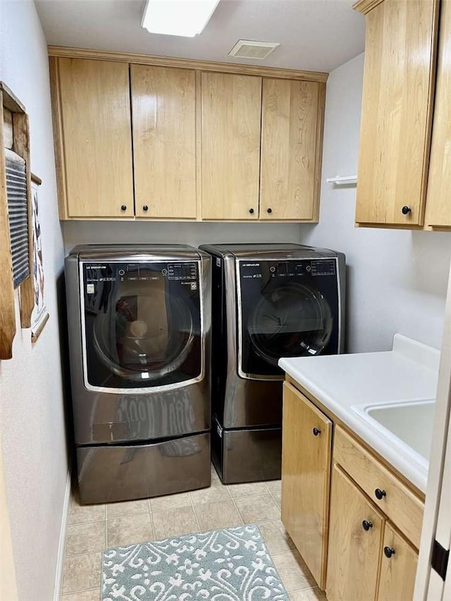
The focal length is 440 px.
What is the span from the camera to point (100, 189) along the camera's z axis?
2588 mm

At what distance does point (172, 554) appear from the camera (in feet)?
6.91

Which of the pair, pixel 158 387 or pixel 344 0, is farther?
pixel 158 387

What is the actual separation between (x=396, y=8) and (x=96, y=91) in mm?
1590

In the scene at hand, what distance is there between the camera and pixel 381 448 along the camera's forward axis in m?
1.28

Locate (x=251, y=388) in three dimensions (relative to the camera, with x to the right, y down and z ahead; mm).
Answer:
(150, 500, 2525)

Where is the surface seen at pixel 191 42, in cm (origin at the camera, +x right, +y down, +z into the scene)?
(-18, -133, 229)

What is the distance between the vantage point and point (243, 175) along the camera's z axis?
279 cm

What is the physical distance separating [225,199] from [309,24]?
1.05 meters

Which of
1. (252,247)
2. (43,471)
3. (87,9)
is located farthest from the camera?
(252,247)

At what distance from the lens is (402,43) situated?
63.7 inches

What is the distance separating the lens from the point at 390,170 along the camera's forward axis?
5.62 feet

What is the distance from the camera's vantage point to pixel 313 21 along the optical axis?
2.04 meters

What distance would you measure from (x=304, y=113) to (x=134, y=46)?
3.60 feet

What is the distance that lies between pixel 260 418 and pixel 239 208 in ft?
4.24

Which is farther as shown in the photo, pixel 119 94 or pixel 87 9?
pixel 119 94

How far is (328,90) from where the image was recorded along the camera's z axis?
2797mm

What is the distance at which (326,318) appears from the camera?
2574mm

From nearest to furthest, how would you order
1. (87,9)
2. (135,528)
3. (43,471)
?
(43,471) → (87,9) → (135,528)

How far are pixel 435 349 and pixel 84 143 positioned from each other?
6.96ft

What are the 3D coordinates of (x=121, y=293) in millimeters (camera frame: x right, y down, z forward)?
(-535, -36, 2291)

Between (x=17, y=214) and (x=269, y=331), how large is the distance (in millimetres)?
1670

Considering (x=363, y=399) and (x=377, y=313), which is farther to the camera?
(x=377, y=313)
